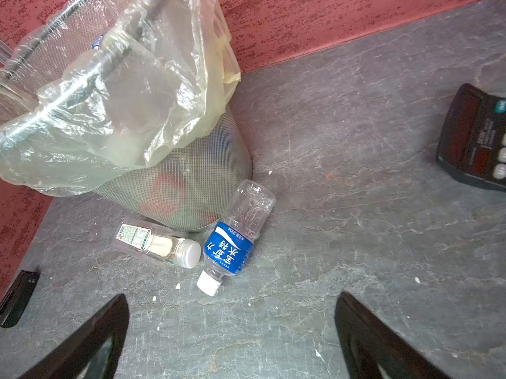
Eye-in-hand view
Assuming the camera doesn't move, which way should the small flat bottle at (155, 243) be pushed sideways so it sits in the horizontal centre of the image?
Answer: right
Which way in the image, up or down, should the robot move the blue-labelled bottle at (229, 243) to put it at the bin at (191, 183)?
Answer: up
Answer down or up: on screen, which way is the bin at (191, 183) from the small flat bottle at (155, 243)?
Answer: up
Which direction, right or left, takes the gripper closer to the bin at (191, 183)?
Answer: left
